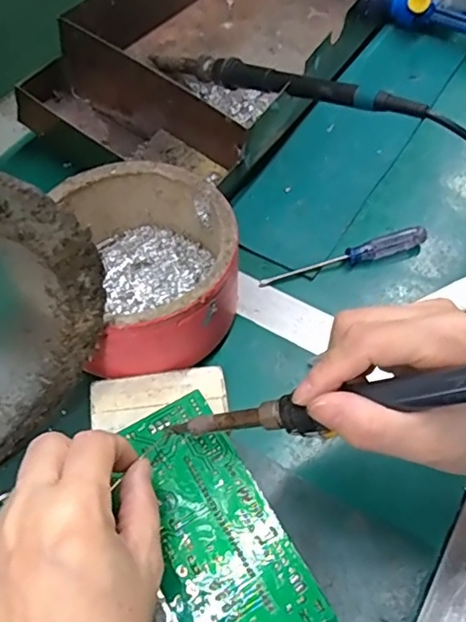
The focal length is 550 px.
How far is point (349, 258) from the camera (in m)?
0.37
